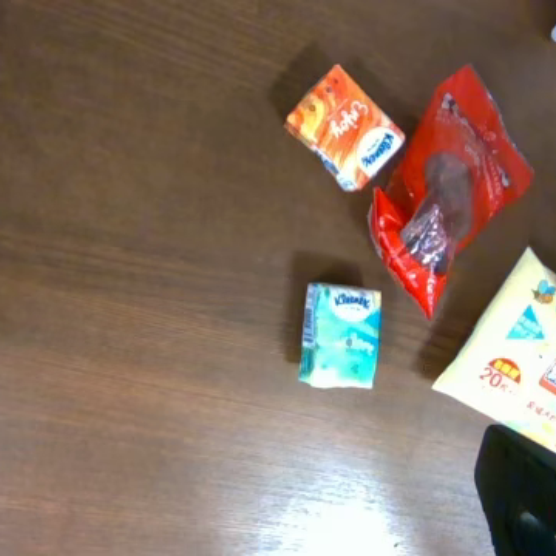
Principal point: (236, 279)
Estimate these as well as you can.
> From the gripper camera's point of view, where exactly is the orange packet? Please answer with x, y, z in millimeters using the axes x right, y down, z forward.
(72, -109, 351)
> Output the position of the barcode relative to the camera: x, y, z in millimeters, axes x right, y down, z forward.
(59, 9, 370)
